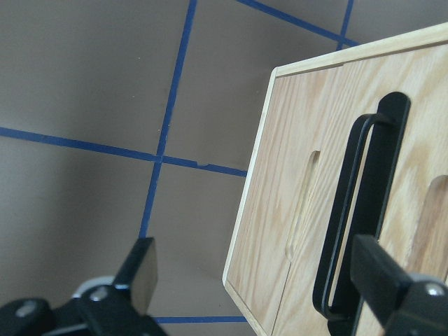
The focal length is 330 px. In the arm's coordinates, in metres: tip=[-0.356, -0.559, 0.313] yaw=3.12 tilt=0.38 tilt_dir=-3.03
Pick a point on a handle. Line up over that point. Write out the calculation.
Handle: at (388, 122)
Where the gripper would land: (161, 165)
Offset right in the picture ≈ 0.134 m
Offset up in the picture ≈ 0.056 m
Picture right, in the arm's axes = (cos(yaw), sin(yaw)) = (cos(3.12), sin(3.12)) = (-1.000, 0.022)
Picture up, in the arm's axes = (-sin(yaw), cos(yaw)) = (-0.022, -1.000)
Move = offset right × picture right + offset up × picture up = 0.134 × (-1.000, 0.022) + 0.056 × (-0.022, -1.000) = (-0.135, -0.053) m
Goal = tip + move = (-0.356, -0.559) + (-0.135, -0.053) = (-0.491, -0.612) m
Distance to move = √((-0.135)² + (-0.053)²) = 0.145 m
Lined up to begin with (within 0.02 m)? 0.145 ≥ 0.02, so no
